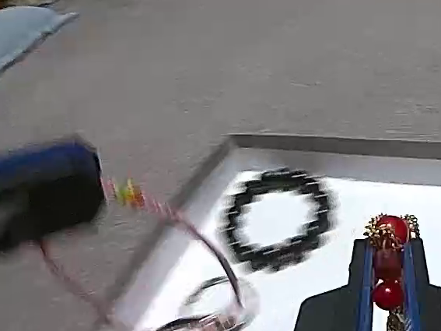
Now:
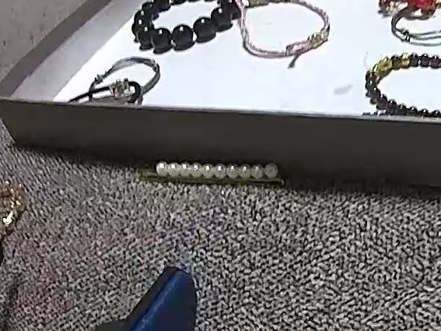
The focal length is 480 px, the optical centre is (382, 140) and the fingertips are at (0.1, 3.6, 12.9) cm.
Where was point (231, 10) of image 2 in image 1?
[323, 223]
